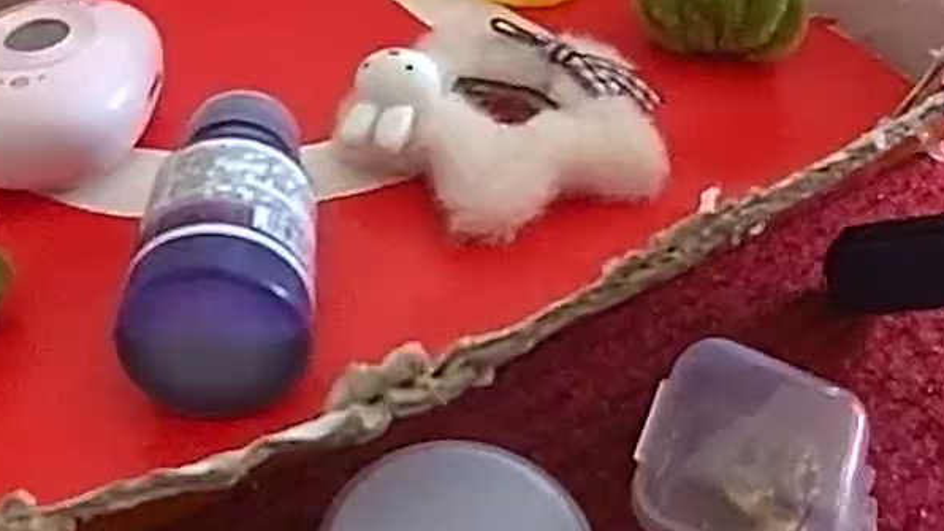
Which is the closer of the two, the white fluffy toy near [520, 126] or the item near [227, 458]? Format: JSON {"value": "item near [227, 458]"}
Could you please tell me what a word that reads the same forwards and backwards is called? A palindrome
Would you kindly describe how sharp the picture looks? The picture looks somewhat soft and blurry, with little fine detail.
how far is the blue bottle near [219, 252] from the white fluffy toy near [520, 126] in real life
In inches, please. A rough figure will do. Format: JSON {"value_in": 3}
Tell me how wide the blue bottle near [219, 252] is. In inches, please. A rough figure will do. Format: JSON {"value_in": 1}
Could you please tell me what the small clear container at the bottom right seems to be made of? It seems to be made of translucent plastic.
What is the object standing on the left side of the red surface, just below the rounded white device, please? A purple-blue bottle with a label
